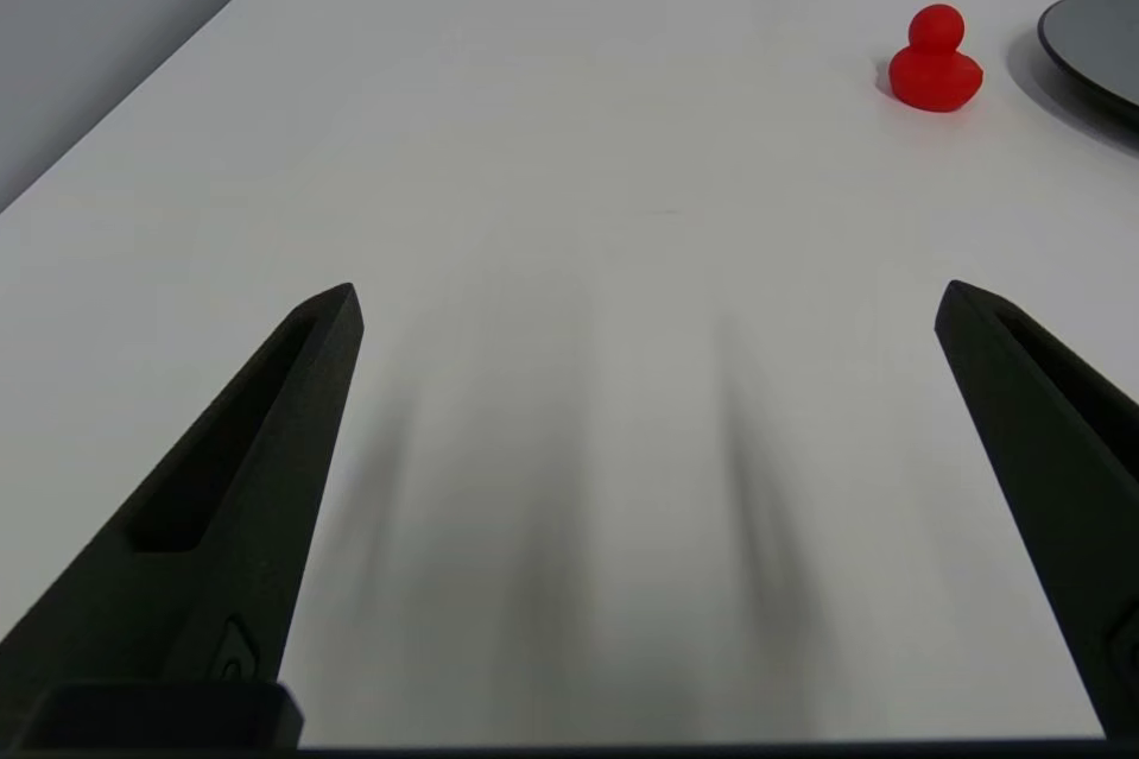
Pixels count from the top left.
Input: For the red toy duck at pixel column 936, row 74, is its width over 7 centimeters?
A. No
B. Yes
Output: A. No
